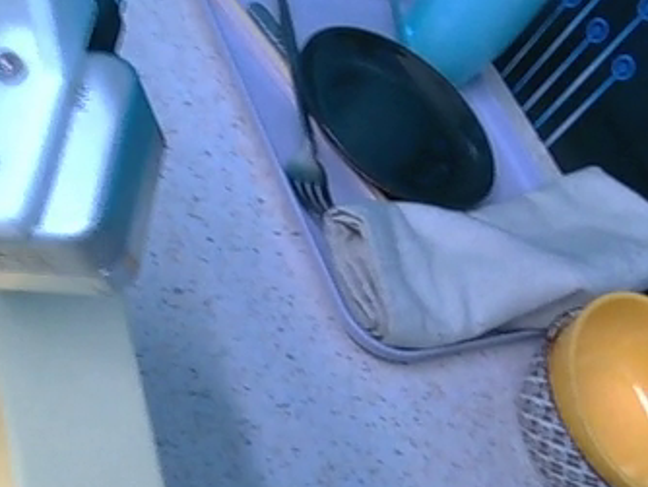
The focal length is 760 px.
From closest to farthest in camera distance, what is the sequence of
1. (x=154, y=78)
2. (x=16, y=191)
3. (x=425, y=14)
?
(x=16, y=191)
(x=154, y=78)
(x=425, y=14)

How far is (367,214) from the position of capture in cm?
39.7

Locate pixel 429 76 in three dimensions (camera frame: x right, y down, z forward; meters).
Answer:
(0.075, -0.115, 0.545)

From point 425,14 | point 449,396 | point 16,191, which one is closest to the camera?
point 16,191

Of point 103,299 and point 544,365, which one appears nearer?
point 103,299

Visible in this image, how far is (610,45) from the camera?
0.563 metres

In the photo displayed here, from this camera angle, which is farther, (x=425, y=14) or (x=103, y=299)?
(x=425, y=14)

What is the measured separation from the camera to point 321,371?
1.244 ft

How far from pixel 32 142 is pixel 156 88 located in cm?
31.9

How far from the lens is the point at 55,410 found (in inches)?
6.98

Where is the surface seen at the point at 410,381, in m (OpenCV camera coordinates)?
(0.046, 0.074, 0.401)

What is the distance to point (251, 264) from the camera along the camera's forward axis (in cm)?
40.0

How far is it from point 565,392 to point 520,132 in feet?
0.976

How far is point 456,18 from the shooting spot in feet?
1.714

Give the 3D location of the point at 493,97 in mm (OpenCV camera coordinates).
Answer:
(134, -113, 608)

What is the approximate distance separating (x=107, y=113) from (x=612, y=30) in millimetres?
505

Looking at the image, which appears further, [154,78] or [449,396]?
[154,78]

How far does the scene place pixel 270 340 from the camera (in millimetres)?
377

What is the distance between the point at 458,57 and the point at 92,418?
0.429 meters

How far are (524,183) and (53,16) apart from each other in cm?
45.7

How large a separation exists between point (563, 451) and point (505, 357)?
10.2cm

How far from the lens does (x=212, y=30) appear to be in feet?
1.632

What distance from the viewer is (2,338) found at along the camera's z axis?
17.9cm
